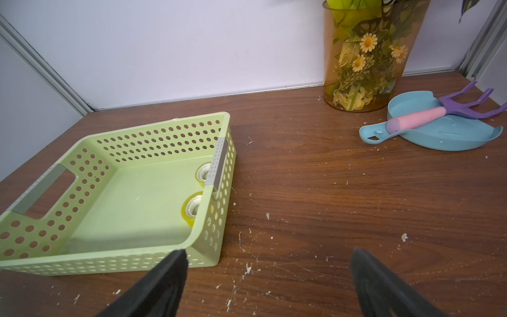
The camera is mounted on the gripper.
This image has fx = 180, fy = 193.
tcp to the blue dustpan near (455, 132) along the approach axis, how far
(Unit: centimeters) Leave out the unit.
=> 21.6
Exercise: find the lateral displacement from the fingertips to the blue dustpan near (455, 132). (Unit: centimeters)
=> right by 30.6
